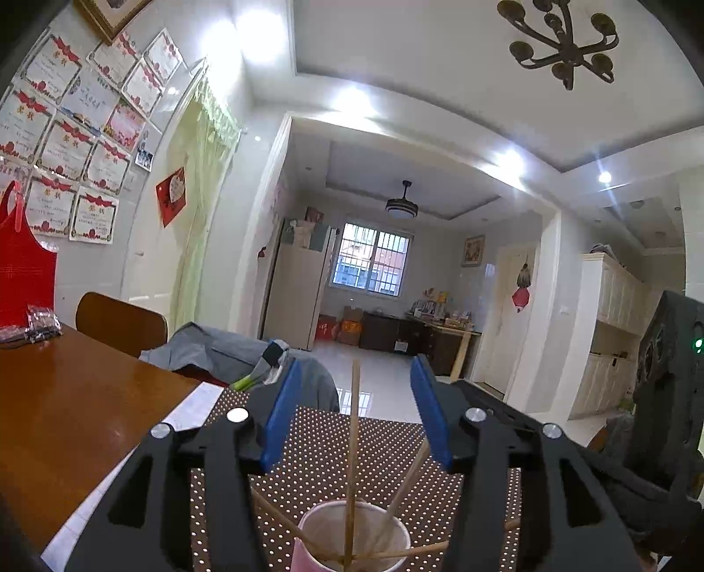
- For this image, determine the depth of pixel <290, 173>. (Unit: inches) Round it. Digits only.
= 127
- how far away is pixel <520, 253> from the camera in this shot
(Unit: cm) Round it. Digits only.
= 320
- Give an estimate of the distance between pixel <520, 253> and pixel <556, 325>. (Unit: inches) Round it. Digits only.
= 49
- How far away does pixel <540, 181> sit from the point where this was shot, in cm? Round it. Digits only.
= 217
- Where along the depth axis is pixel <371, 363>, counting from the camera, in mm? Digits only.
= 3653
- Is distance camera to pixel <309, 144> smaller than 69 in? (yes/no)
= no
